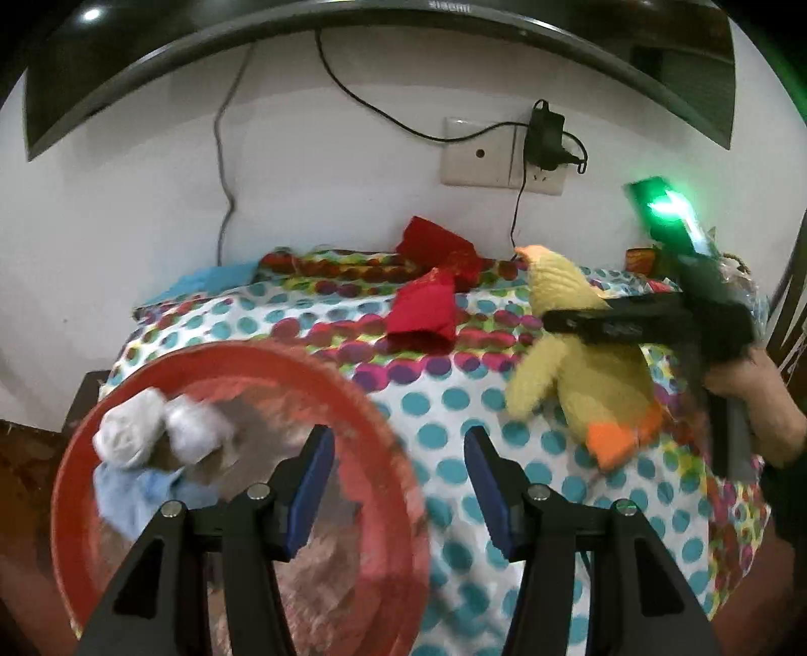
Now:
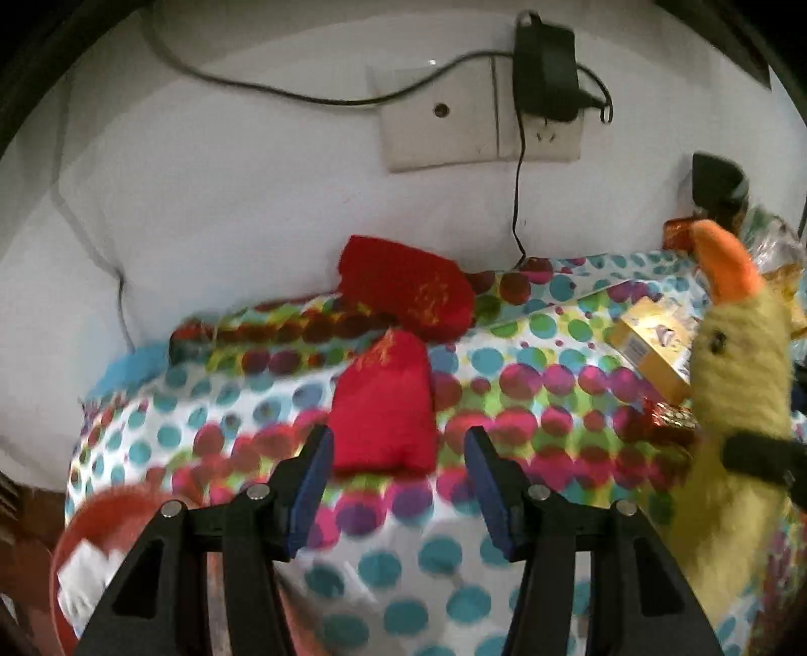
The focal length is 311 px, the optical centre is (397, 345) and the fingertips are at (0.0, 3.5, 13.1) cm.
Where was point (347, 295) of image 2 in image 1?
[401, 254]
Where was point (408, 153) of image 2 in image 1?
[456, 174]
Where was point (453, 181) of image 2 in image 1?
[479, 196]
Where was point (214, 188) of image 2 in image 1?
[331, 165]
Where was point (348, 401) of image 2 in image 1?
[403, 302]
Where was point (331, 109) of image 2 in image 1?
[418, 138]
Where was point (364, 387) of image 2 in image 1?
[416, 292]
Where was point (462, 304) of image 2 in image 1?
[475, 268]
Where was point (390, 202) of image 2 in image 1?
[439, 202]
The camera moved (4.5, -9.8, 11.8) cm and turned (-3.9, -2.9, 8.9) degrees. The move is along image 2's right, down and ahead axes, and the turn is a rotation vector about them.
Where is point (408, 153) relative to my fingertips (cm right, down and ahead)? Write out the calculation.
In image 1: (456, 174)
Lens distortion: too large to triangulate
Estimated depth ≈ 19.1 cm
Right of the camera ≈ 0.7 cm
Down from the camera ≈ -13.7 cm
Offset = (right, down, depth) − fingertips = (0.7, -13.7, 19.1) − (0.0, 3.5, 13.1) = (0.7, -17.2, 6.0) cm
Between the fingers? no
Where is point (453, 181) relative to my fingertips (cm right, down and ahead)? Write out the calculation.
In image 1: (479, 196)
Lens distortion: too large to triangulate
Estimated depth ≈ 21.5 cm
Right of the camera ≈ 4.3 cm
Down from the camera ≈ -12.7 cm
Offset = (right, down, depth) − fingertips = (4.3, -12.7, 21.5) − (0.0, 3.5, 13.1) = (4.3, -16.2, 8.4) cm
Between the fingers? no
